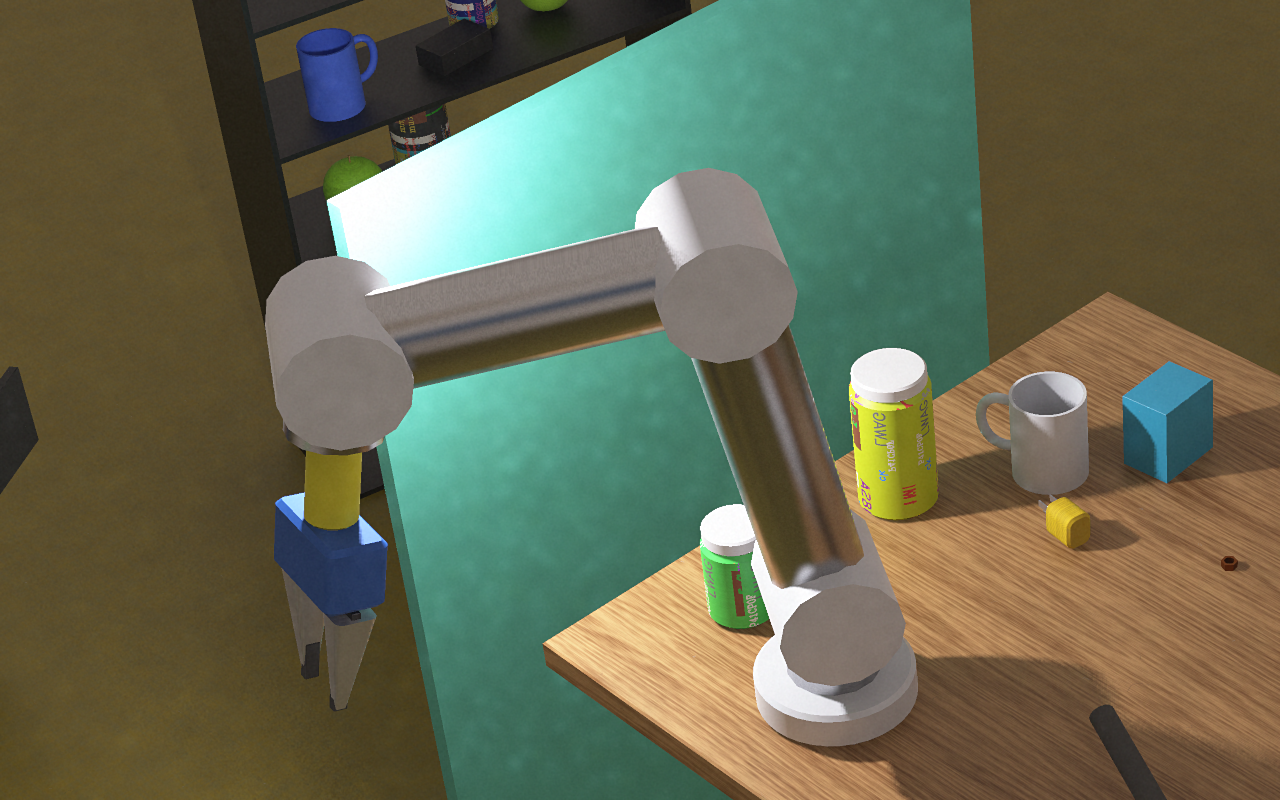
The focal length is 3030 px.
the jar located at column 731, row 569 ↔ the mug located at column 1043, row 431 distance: 1.1 ft
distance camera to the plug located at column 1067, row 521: 9.0 ft
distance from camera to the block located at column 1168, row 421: 9.1 ft
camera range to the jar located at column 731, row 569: 8.7 ft
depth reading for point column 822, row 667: 8.3 ft
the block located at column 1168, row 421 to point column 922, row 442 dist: 0.7 ft
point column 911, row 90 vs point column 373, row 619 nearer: point column 373, row 619
